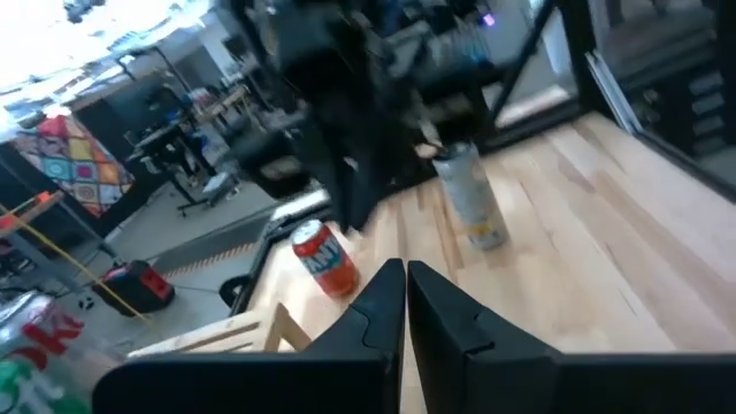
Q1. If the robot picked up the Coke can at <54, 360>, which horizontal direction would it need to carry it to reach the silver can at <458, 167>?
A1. right

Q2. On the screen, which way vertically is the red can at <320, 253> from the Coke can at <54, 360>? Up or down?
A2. up

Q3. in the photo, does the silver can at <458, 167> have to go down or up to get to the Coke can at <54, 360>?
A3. down

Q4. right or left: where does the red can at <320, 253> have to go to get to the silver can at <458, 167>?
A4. right

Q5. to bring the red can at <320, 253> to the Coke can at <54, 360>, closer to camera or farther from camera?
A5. closer

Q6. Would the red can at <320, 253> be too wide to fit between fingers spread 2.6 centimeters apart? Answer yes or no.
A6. yes

